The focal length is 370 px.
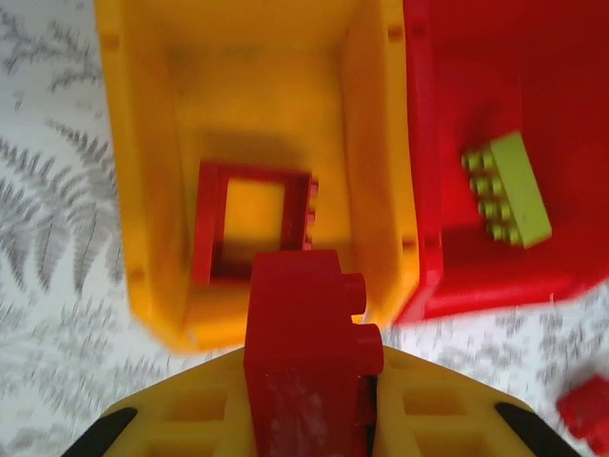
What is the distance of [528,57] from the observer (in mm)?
227

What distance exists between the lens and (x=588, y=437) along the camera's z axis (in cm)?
24.8

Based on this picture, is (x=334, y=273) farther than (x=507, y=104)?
No

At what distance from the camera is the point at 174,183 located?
196mm

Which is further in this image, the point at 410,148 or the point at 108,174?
the point at 108,174

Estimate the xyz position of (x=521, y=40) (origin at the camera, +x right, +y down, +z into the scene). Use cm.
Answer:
(13.2, -11.6, 22.5)

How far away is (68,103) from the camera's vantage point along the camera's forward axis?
208 mm

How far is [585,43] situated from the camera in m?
0.188

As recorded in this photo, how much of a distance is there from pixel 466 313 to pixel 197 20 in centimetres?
21.1

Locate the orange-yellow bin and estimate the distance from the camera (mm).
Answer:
(143, 190), 148 mm

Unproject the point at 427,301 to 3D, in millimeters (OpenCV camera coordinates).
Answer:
(64, 38, 197)

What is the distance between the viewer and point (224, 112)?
217 millimetres

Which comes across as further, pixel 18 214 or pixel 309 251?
pixel 18 214

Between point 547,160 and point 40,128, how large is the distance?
11.69 inches

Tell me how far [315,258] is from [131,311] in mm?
99

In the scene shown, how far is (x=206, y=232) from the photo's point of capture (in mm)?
189

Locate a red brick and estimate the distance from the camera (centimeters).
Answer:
(303, 314), 6.9 centimeters

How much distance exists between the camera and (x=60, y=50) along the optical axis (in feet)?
0.672

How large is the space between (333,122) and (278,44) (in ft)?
0.179

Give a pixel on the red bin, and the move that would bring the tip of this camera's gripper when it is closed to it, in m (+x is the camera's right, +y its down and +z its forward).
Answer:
(571, 114), offset (0.143, -0.097, 0.108)
